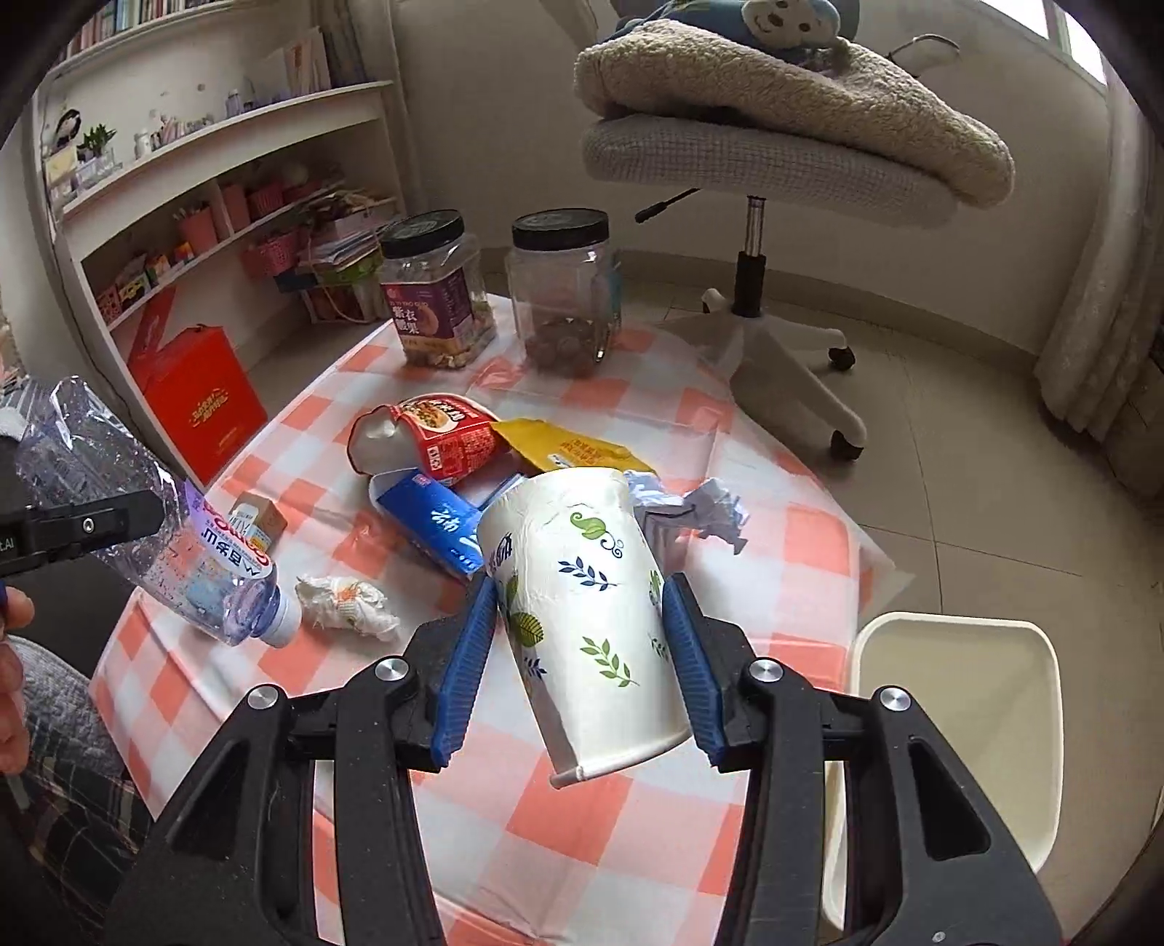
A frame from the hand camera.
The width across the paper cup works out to 4.1 cm.
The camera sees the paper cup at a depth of 10.1 cm.
